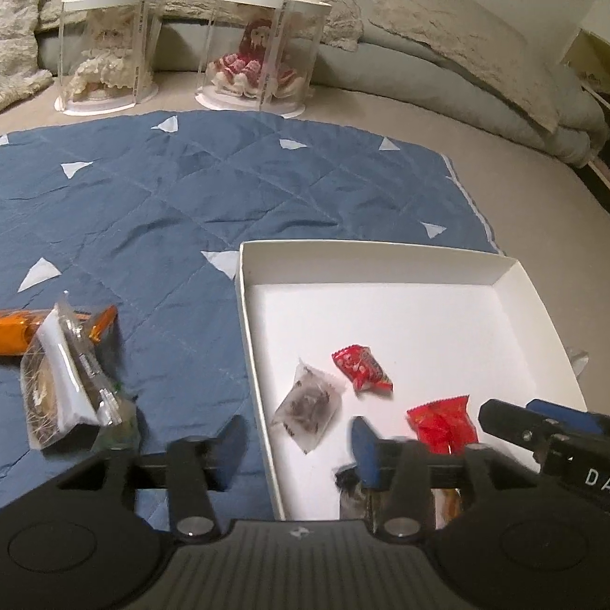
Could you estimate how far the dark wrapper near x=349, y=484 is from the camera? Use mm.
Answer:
212 millimetres
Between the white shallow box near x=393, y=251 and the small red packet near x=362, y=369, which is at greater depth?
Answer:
The white shallow box
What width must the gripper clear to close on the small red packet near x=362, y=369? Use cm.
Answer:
2.7 centimetres
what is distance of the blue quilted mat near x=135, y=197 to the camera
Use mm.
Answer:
313 millimetres
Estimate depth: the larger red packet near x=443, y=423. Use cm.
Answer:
25.1 centimetres
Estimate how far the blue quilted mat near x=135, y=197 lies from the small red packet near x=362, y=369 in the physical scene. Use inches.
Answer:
11.0 inches
